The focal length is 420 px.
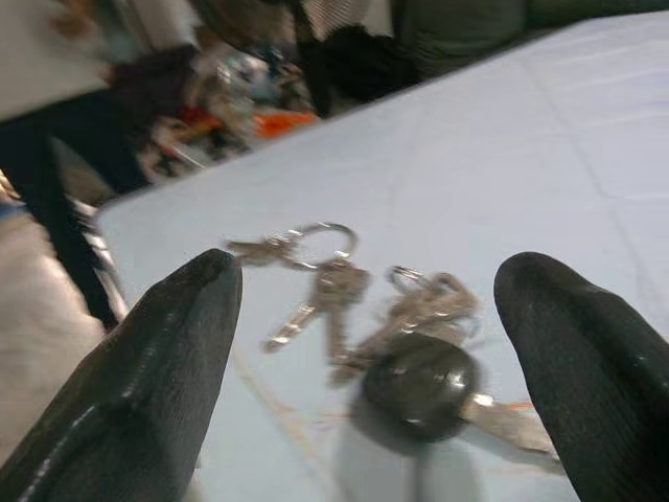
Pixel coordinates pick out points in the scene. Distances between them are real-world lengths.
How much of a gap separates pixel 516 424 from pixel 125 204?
0.353 meters

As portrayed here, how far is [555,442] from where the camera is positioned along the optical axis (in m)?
0.080

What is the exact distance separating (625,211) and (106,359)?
235 mm

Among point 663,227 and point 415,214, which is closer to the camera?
point 663,227

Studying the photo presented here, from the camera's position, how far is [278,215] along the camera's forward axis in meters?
0.289

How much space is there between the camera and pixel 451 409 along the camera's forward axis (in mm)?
138

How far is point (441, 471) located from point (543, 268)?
0.082 meters

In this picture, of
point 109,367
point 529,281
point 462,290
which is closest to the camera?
point 109,367

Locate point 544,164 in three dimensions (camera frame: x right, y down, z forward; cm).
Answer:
(13.7, -5.4, 27.5)

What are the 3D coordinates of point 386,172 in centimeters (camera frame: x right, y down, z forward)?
(4.0, -5.7, 32.2)

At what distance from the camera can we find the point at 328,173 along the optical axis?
1.131 feet

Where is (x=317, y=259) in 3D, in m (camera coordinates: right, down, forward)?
(-0.009, 0.007, 0.235)

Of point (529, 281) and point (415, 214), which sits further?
point (415, 214)

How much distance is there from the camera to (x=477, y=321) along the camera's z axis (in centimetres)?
17.4

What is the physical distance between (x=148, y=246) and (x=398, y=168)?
18.8cm

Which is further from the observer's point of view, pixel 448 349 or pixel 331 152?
pixel 331 152

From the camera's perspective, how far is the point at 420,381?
145mm

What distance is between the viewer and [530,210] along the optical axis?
0.231m

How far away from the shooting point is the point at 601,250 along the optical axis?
19.0cm

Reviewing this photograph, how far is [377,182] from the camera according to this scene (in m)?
0.307

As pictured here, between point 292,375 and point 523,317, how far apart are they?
106mm

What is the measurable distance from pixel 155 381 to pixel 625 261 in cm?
19.3

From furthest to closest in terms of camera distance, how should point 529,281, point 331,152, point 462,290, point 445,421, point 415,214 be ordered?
point 331,152, point 415,214, point 462,290, point 445,421, point 529,281
